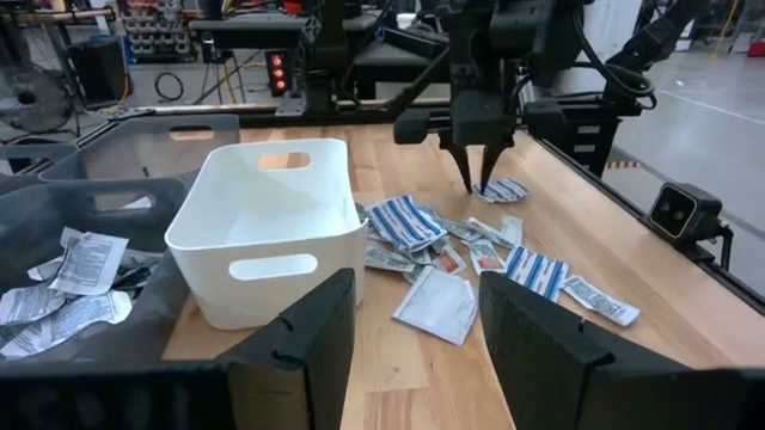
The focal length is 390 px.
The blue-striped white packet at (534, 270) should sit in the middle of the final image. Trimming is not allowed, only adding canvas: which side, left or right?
right
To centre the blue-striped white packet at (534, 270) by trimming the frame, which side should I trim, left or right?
left
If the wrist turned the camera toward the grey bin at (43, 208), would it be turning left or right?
left
